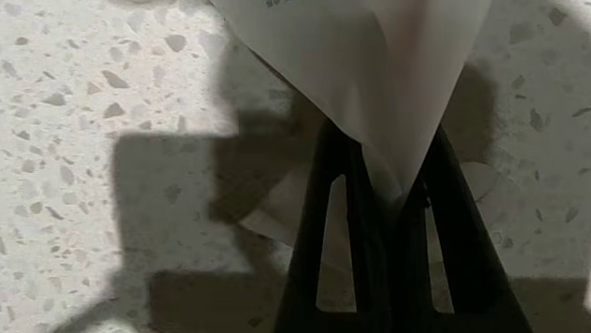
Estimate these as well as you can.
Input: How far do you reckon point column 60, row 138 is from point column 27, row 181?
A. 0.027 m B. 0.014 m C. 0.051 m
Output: B
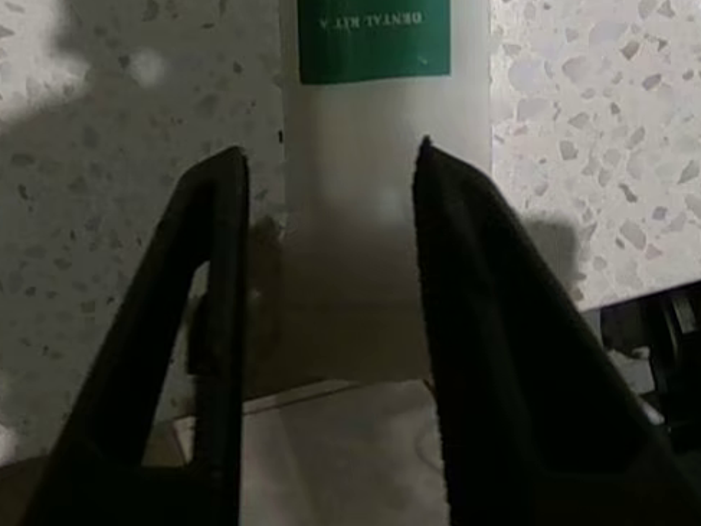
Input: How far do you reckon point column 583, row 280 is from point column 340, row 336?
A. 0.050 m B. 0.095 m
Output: A
